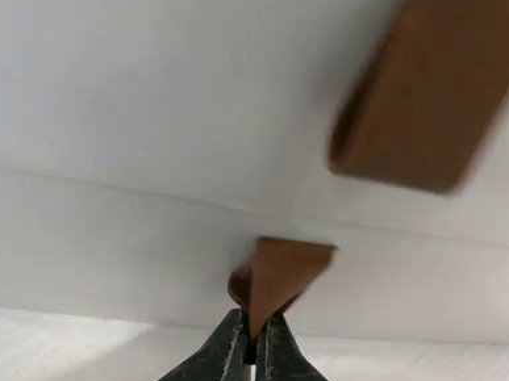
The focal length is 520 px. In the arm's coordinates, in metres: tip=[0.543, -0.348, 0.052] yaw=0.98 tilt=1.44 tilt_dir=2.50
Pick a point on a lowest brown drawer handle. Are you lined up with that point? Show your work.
Lowest brown drawer handle: at (283, 275)
Spot straight below the gripper: (256, 324)
Error right in the picture ≈ -0.001 m
Error up in the picture ≈ 0.002 m
Picture right, in the arm's axes = (cos(yaw), sin(yaw)) = (cos(0.98), sin(0.98)) = (0.557, 0.830)
Picture up, in the arm's axes = (-sin(yaw), cos(yaw)) = (-0.830, 0.557)
Move = error right × picture right + error up × picture up = -0.001 × (0.557, 0.830) + 0.002 × (-0.830, 0.557) = (-0.002, 0.000) m
Target = tip + move = (0.543, -0.348) + (-0.002, 0.000) = (0.541, -0.348) m
Distance to move = √((-0.002)² + 0.000²) = 0.002 m
Lined up (within 0.02 m)? 0.002 < 0.02, so yes
